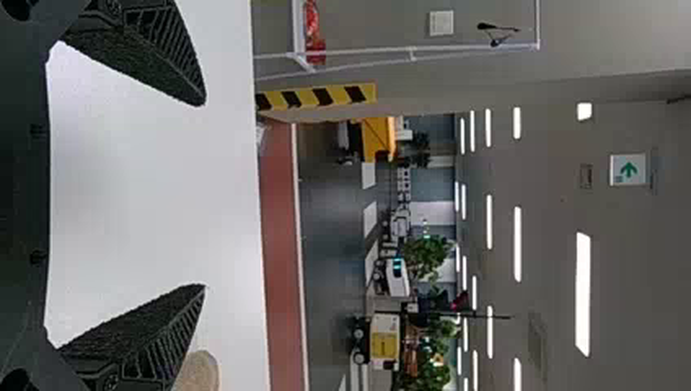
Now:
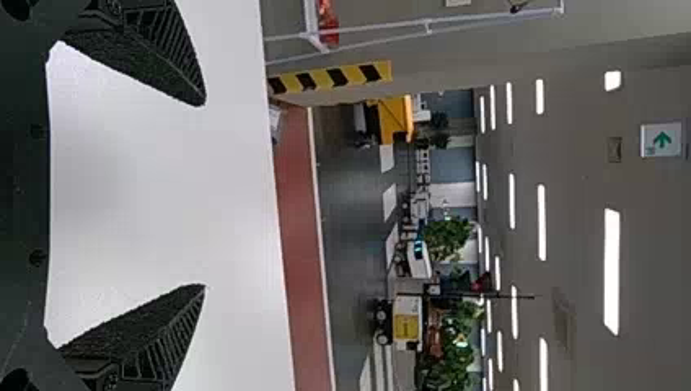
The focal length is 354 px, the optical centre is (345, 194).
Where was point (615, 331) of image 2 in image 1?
[586, 352]
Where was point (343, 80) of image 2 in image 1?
[328, 100]
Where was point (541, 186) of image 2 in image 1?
[518, 208]
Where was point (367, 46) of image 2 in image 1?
[353, 68]
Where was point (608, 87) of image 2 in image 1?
[580, 117]
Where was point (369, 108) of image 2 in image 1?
[352, 126]
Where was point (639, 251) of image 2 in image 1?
[608, 275]
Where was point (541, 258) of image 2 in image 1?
[517, 279]
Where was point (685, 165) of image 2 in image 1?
[651, 194]
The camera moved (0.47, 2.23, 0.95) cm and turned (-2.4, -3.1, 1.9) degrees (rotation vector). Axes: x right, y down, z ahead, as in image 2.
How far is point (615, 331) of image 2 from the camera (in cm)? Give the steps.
Match in image 1: (586, 352)
Lens distortion: small
Corrected for the turn = (586, 352) rotated by (2.4, 3.1, -1.9) degrees = (616, 332)
Parallax in x = 616 - 615 = 1 px, too small to triangulate
Depth ≈ 345.8 cm
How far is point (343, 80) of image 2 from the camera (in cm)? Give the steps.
Match in image 1: (328, 100)
Lens distortion: small
Corrected for the turn = (328, 100) rotated by (2.4, 3.1, -1.9) degrees = (344, 84)
Parallax in y = 84 - 80 = 4 px, too small to triangulate
Depth ≈ 201.4 cm
